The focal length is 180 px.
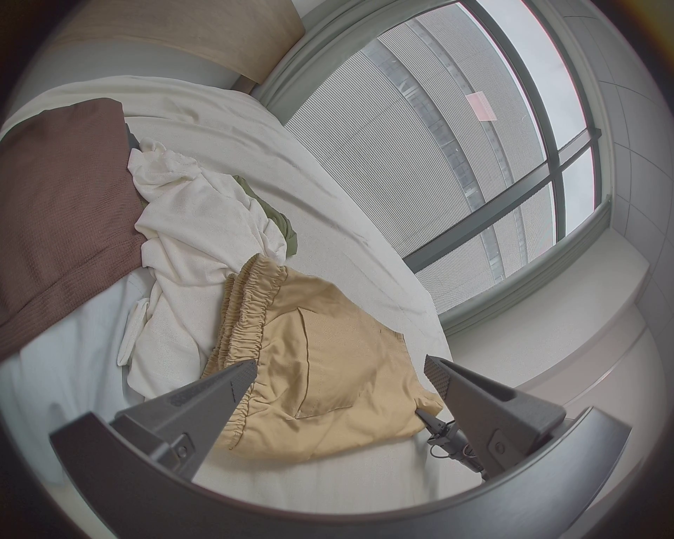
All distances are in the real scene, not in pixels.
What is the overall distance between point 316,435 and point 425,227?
55.42 inches

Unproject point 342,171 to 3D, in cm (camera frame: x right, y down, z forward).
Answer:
(3.7, -61.7, 104.7)

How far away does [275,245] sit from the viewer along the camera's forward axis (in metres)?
0.241

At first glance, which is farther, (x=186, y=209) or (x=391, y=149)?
(x=391, y=149)

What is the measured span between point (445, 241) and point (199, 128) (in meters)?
1.496

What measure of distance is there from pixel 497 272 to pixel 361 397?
1945 mm

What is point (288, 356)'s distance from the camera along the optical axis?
5.90 inches

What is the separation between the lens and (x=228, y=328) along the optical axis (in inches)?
4.89

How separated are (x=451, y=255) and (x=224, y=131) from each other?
1571mm

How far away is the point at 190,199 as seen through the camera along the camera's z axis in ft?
0.506

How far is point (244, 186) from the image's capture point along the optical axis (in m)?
0.290

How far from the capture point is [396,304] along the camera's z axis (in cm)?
61.1

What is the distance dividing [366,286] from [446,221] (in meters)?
1.143

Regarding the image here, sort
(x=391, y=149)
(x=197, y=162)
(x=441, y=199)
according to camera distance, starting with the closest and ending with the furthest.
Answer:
(x=197, y=162) → (x=391, y=149) → (x=441, y=199)

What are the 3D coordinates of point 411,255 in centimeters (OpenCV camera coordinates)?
(61.2, -11.8, 142.2)

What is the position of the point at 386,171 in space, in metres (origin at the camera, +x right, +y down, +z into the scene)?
(0.314, -0.622, 1.038)

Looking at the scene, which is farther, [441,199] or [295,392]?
[441,199]

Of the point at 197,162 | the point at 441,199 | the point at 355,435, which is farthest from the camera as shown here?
the point at 441,199

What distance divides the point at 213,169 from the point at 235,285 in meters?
0.254

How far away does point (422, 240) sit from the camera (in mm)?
1337

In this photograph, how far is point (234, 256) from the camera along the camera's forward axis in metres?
0.164

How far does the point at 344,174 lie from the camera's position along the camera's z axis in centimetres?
106.0

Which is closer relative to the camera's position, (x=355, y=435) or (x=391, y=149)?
(x=355, y=435)
